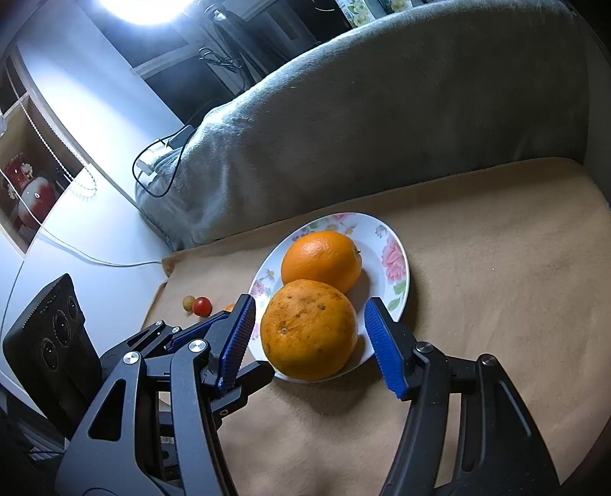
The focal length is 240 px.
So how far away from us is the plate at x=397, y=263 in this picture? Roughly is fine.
18 centimeters
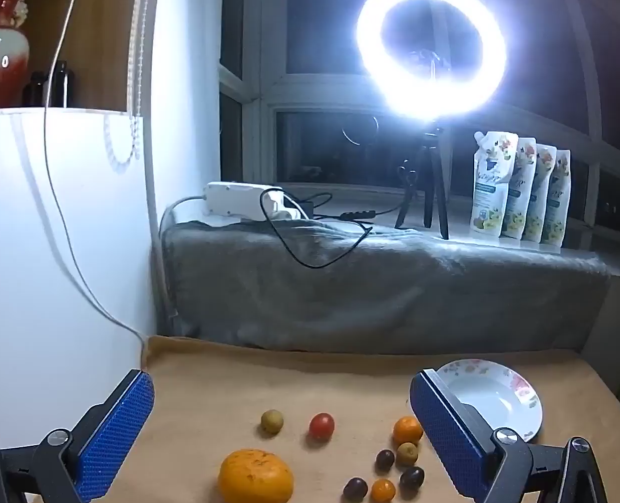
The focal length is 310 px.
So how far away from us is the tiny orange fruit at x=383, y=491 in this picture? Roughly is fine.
23 centimeters
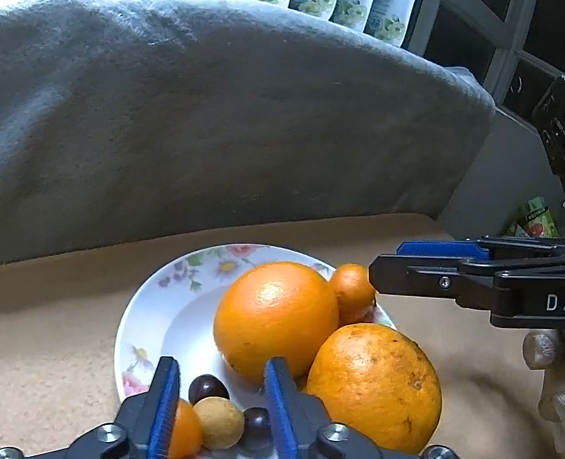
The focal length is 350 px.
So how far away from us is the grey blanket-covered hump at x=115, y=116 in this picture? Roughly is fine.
17 centimeters
